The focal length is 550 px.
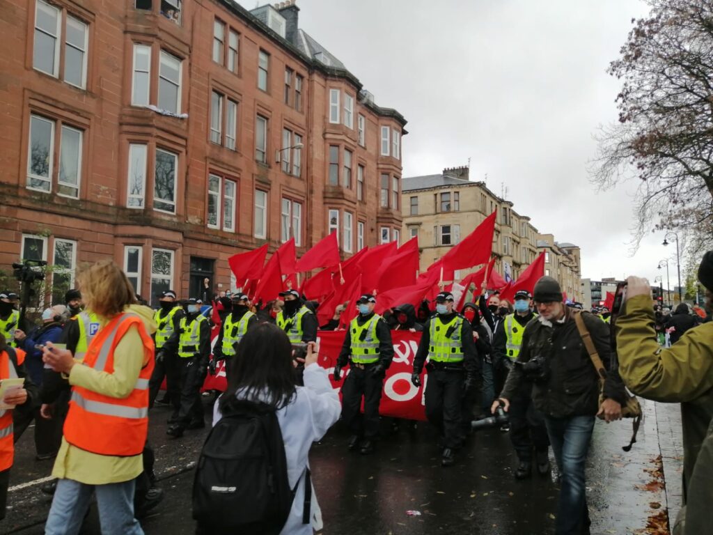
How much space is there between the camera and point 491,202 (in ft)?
195

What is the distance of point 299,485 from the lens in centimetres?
262

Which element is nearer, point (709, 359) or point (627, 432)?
point (709, 359)

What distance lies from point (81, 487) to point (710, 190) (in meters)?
19.6

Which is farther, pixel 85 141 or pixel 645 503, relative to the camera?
pixel 85 141

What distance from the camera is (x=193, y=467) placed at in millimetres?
6227

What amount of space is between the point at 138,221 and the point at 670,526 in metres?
17.6

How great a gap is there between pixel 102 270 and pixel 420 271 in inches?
2009

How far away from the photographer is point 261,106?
82.9 ft

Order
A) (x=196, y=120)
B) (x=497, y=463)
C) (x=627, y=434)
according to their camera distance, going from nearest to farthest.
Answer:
(x=497, y=463) → (x=627, y=434) → (x=196, y=120)

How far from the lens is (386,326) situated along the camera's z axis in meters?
7.44

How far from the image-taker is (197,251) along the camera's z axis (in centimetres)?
2122

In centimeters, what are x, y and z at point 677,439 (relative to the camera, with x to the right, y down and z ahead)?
(444, 238, 766)

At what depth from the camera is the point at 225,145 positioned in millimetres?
23219

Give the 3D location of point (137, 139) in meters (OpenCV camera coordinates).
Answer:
(-7.50, -4.38, 18.98)

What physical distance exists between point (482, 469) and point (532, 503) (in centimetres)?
114

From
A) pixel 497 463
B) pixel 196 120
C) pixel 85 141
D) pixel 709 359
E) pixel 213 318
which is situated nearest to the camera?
pixel 709 359

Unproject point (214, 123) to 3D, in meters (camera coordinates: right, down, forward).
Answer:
(-5.87, -5.96, 22.95)

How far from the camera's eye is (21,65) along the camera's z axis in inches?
626

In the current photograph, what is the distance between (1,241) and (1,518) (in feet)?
46.5

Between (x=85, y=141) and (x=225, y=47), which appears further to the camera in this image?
(x=225, y=47)

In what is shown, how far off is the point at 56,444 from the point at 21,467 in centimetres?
40

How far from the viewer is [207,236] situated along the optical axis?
21.6 metres
